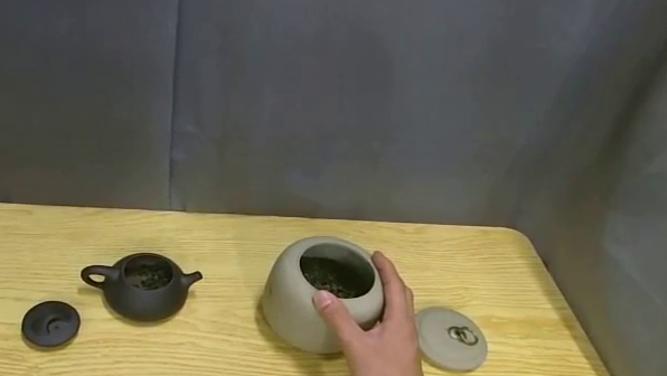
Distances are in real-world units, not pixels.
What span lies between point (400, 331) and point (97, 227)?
1.205ft

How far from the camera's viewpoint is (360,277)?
0.652 meters

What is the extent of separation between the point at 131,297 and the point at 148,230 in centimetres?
12.2

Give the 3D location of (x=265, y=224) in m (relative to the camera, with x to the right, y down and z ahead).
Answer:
(-0.084, 0.051, 0.709)

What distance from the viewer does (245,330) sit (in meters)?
0.597

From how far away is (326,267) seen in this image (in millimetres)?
634

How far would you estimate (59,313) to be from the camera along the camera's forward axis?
520mm

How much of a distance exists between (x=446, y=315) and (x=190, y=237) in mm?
302

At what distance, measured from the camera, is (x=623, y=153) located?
2.159ft

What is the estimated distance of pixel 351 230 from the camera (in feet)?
2.447

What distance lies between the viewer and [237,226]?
694mm

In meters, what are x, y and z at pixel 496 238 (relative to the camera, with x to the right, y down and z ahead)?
(0.206, 0.075, 0.810)

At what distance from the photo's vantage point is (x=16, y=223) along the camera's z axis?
608 mm

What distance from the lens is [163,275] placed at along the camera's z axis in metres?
0.597

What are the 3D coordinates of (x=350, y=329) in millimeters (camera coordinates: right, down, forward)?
(15, 141, 519)

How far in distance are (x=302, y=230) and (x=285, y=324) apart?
0.606 ft
